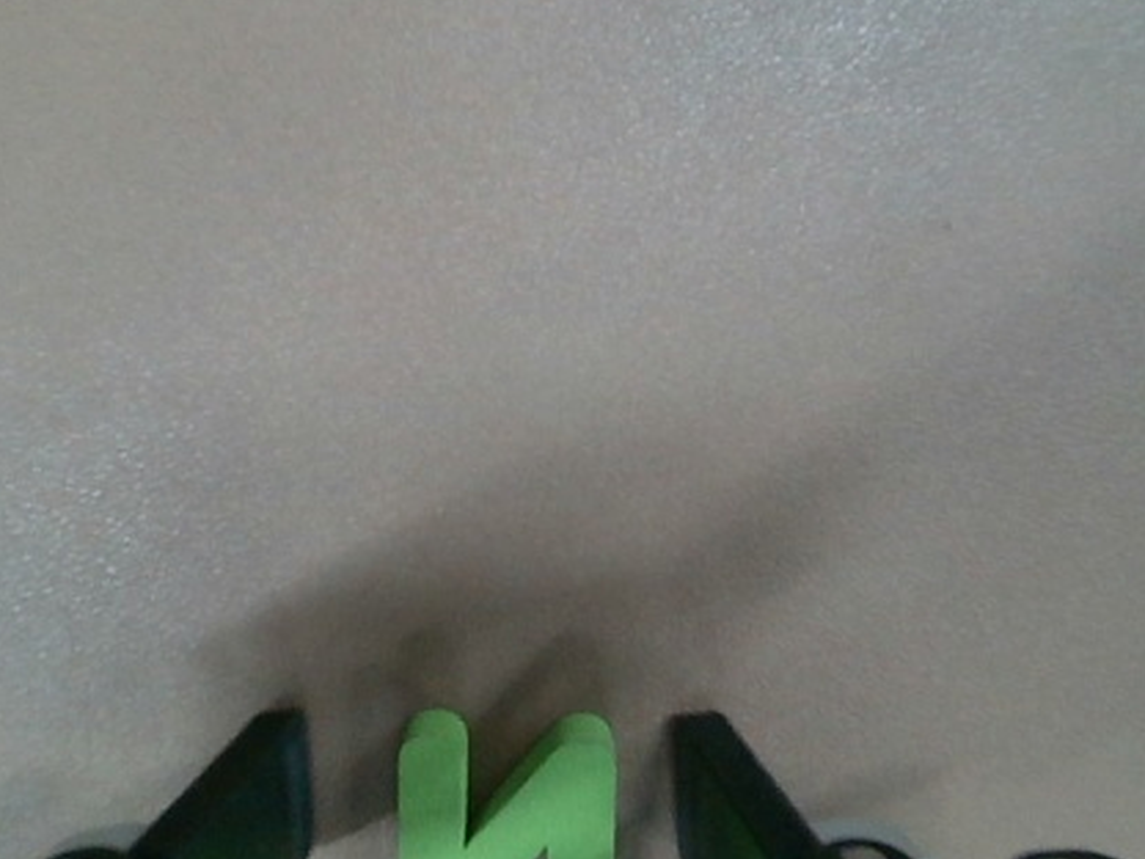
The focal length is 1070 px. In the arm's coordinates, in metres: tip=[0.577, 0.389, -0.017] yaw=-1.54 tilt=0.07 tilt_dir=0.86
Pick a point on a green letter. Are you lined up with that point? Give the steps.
Green letter: pixel (551, 810)
Where the gripper would land: (492, 750)
Gap right in the image ~ 0.010 m
Gap up in the image ~ 0.001 m
Image right, in the arm's axes = (cos(yaw), sin(yaw)) = (cos(-1.54), sin(-1.54)) = (0.031, -1.000)
Image up, in the arm's axes = (-sin(yaw), cos(yaw)) = (1.000, 0.031)
Move = gap right * image right + gap up * image up = 0.010 * (0.031, -1.000) + 0.001 * (1.000, 0.031) = (0.001, -0.010) m
Goal = tip + move = (0.577, 0.389) + (0.001, -0.010) = (0.578, 0.379) m
Distance to move = sqrt(0.001**2 + (-0.010)**2) = 0.010 m
Lined up (within 0.02 m)? 0.010 < 0.02, so yes
